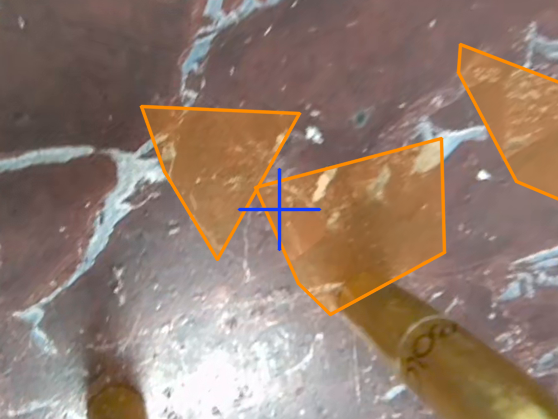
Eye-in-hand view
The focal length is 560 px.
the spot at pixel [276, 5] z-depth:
0.155 m.
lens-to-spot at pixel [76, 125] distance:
0.143 m.
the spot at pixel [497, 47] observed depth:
0.181 m.
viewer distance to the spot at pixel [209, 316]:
0.168 m.
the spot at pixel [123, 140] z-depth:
0.149 m.
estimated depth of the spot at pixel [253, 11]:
0.153 m.
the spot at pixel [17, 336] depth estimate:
0.150 m.
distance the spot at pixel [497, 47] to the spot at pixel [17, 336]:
0.162 m.
